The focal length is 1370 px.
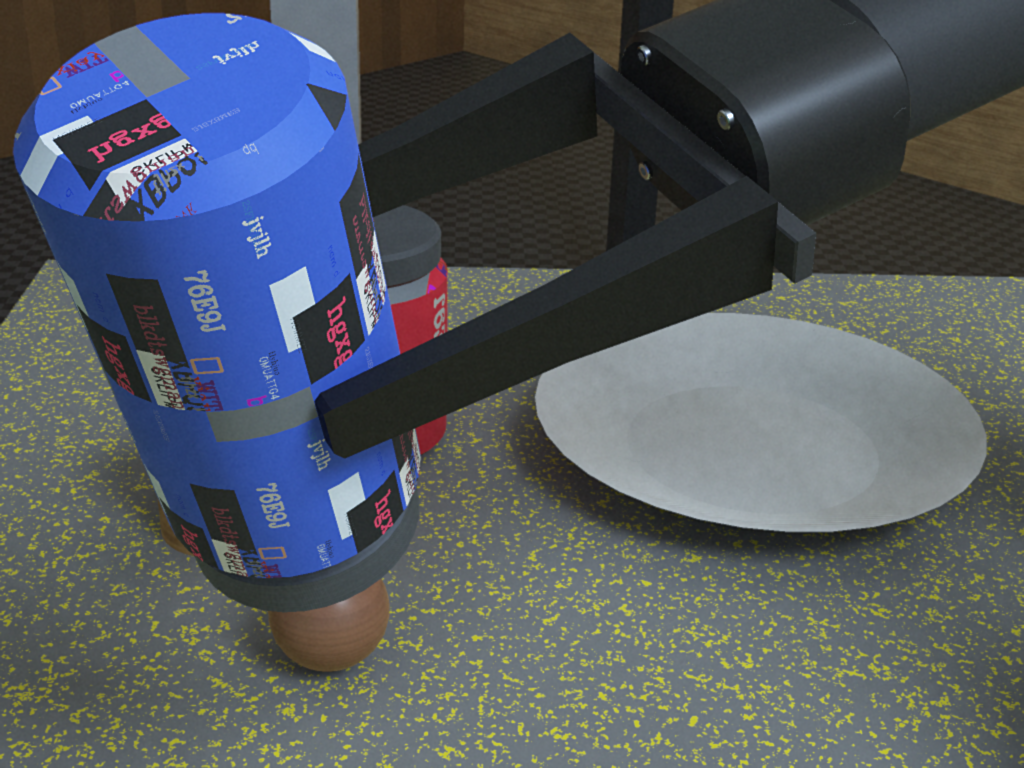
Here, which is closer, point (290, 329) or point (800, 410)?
point (290, 329)

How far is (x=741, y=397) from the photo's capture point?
2.206ft

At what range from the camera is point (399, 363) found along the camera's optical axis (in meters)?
0.29

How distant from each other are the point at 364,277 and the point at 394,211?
329 mm

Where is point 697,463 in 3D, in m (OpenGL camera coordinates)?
(0.084, -0.036, -0.616)

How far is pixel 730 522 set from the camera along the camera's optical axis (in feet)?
1.76

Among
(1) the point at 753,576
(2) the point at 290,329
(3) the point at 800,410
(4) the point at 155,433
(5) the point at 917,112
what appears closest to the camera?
(2) the point at 290,329

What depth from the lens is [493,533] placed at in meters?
0.57

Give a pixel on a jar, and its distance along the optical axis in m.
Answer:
(229, 293), 0.258 m

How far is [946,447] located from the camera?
609 millimetres

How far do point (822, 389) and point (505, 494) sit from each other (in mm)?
181

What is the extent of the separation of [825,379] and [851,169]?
1.168 feet

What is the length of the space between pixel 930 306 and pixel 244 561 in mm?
564

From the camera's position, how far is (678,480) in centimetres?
60.2

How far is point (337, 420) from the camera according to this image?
0.28 metres

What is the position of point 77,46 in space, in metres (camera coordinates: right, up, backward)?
(-1.043, 0.810, -3.283)

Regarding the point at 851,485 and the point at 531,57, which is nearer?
the point at 531,57

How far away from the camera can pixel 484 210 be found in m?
3.03
